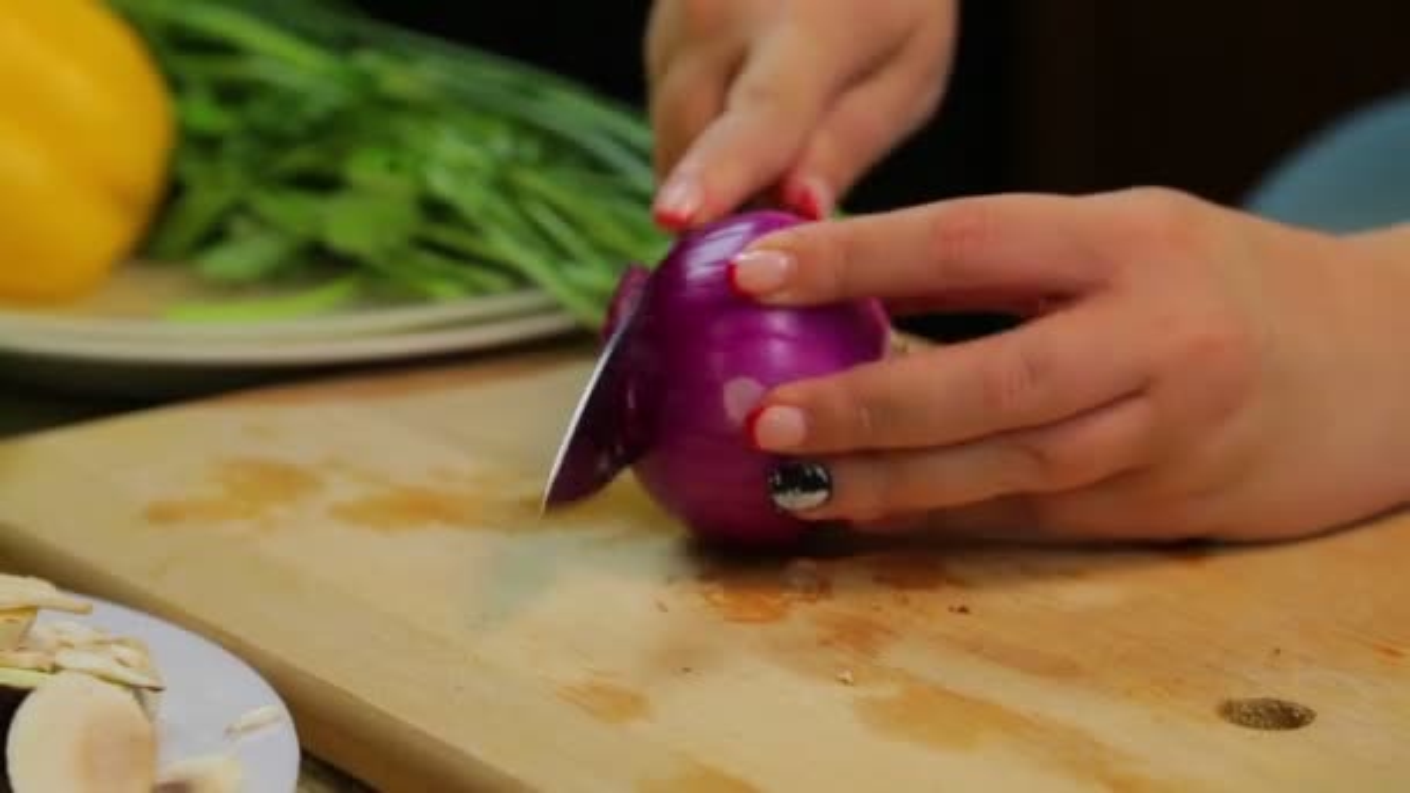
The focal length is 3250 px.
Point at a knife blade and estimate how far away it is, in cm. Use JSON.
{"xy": [597, 425], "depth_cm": 77.4}
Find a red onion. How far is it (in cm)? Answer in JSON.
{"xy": [722, 379], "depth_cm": 77.5}
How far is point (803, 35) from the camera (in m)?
0.901
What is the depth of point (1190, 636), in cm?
75.1
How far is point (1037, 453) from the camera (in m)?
0.776
